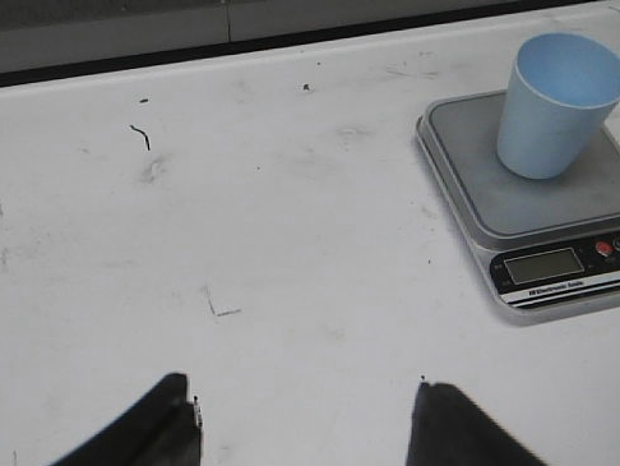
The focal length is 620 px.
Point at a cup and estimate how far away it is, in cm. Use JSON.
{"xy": [568, 82], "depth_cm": 45.2}
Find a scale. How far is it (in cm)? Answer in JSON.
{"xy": [572, 243], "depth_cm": 46.4}
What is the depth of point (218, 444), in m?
0.393
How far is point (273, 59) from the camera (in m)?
0.600
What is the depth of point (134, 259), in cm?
46.7
